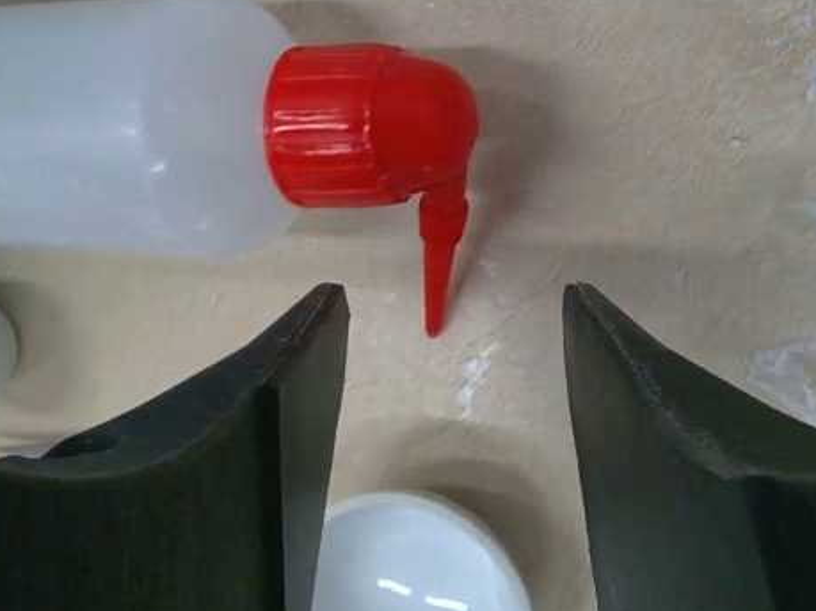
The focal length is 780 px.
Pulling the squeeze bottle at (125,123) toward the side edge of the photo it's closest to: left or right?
Left
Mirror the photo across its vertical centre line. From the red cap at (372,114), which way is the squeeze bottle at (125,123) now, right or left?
Right
